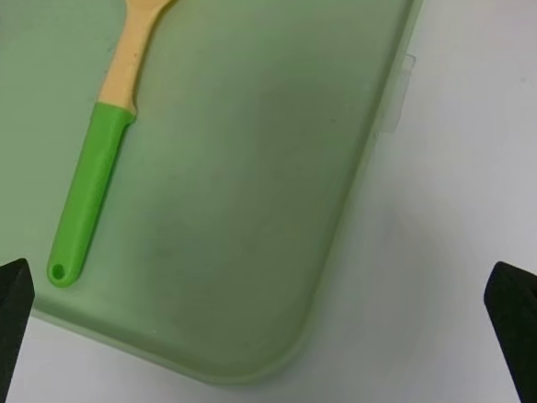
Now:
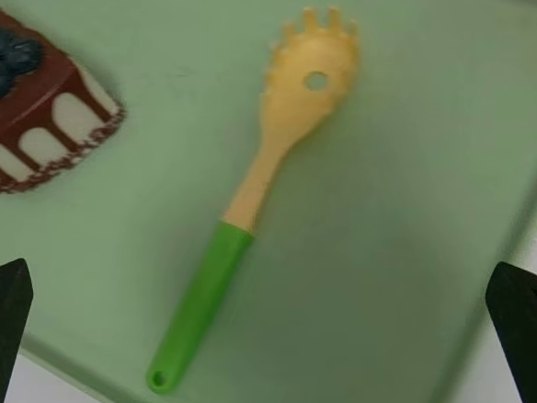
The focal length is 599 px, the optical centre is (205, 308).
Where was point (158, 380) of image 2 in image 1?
[58, 273]
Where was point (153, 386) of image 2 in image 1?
[53, 280]
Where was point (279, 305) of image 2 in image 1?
[168, 180]
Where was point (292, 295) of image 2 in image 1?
[180, 167]
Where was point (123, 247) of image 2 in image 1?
[10, 151]
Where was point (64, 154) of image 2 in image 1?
out of view
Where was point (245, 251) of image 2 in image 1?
[127, 129]
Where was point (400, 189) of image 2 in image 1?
[272, 41]
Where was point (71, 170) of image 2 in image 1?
out of view
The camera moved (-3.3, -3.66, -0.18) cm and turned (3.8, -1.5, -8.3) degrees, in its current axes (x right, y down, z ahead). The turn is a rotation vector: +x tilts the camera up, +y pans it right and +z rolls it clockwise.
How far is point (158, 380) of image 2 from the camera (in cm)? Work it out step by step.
Same point in image 1: (58, 273)
Lens distortion: small
With the camera's turn undone = (58, 273) rotated by (-3.8, 1.5, 8.3) degrees = (79, 293)
Shift in y = 293 − 380 = -87 px
Pixels from centre = 293 − 308 = -15 px
Depth = (focal length × move down − pixels from centre × move ahead) / shift = (599 × (-3.66) − (-15) × (-0.18)) / (-87) = (-2192.34 − 2.7) / (-87) = -2195.04 / (-87) = 25.2 cm
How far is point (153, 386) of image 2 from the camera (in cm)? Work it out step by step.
Same point in image 1: (53, 280)
Lens distortion: small
With the camera's turn undone = (53, 280) rotated by (-3.8, 1.5, 8.3) degrees = (73, 299)
Shift in y = 299 − 386 = -87 px
Pixels from centre = 299 − 308 = -9 px
Depth = (focal length × move down − pixels from centre × move ahead) / shift = (599 × (-3.66) − (-9) × (-0.18)) / (-87) = (-2192.34 − 1.62) / (-87) = -2193.96 / (-87) = 25.2 cm
